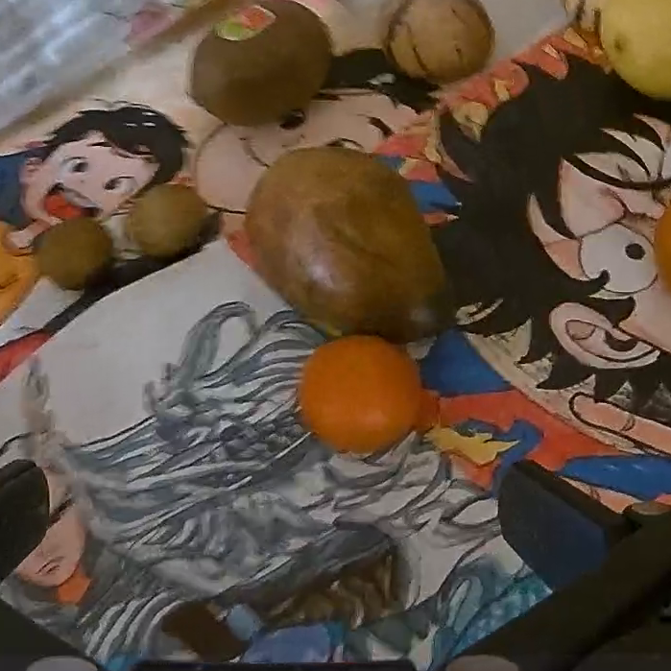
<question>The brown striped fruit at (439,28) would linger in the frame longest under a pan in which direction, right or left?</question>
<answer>Right.</answer>
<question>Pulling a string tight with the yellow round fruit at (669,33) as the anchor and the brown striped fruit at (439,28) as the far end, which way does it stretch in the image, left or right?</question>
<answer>Left.</answer>
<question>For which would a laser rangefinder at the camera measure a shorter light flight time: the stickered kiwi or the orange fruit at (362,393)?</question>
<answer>The orange fruit.</answer>
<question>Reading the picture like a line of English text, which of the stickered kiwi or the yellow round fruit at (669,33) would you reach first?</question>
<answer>The stickered kiwi.</answer>
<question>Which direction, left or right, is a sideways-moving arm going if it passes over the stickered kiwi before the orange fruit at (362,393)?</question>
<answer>Right.</answer>
